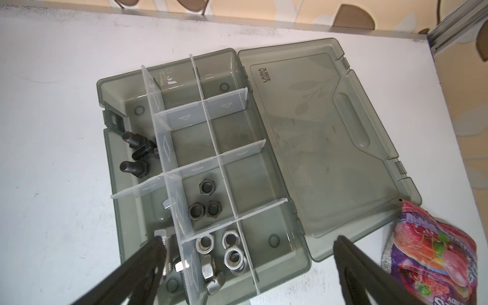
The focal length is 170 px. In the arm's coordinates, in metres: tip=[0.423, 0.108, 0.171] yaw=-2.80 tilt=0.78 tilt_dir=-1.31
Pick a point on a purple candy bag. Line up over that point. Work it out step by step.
Purple candy bag: at (435, 253)
Going straight down, the gripper lands at: (241, 226)
Gap right in the image ≈ 0.242 m
Gap up in the image ≈ -0.034 m
Image right, in the arm's axes = (cos(yaw), sin(yaw)) = (cos(-2.80), sin(-2.80)) = (-0.942, -0.335)
Image up, in the arm's axes = (-sin(yaw), cos(yaw)) = (0.335, -0.942)
Move = gap right × image right + gap up × image up = 0.242 × (-0.942, -0.335) + (-0.034) × (0.335, -0.942) = (-0.239, -0.049) m
Goal = tip + move = (0.423, 0.108) + (-0.239, -0.049) = (0.184, 0.059) m
Distance to move = √((-0.239)² + (-0.049)²) = 0.244 m
Lined up before the move (within 0.02 m)? 0.244 ≥ 0.02, so no
